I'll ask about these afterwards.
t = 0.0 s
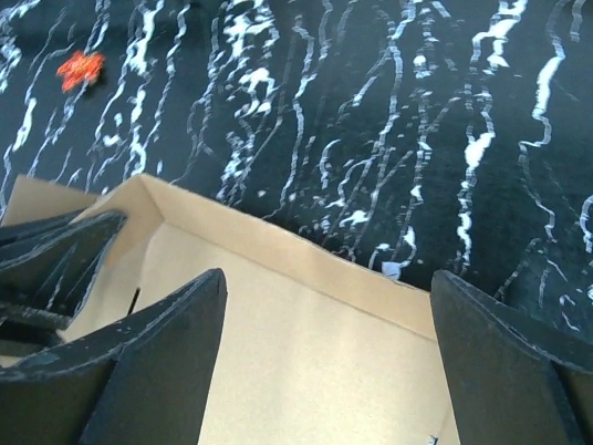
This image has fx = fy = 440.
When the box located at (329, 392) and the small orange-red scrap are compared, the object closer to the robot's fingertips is the box.
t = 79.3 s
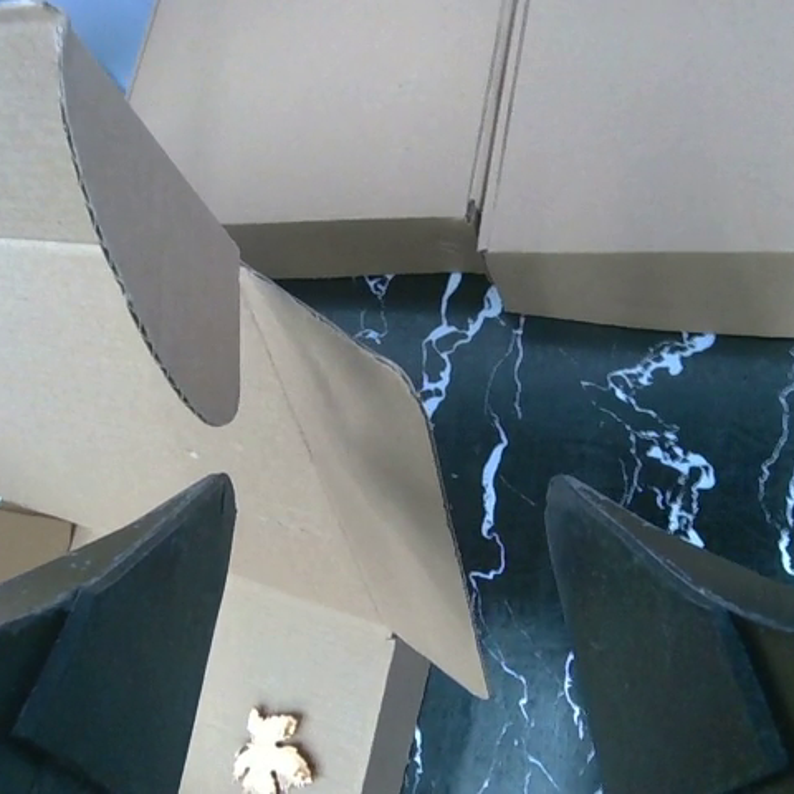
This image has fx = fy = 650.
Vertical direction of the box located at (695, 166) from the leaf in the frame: up
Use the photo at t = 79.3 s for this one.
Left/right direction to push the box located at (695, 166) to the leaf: left.
